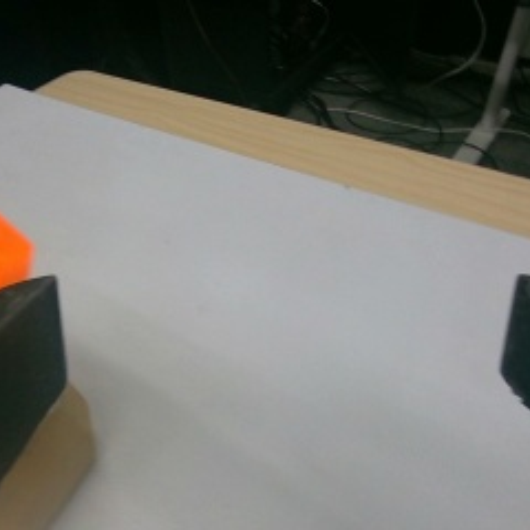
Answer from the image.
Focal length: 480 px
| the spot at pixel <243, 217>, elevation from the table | 0.0 in |
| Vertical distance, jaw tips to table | 5.0 in |
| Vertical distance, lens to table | 8.4 in |
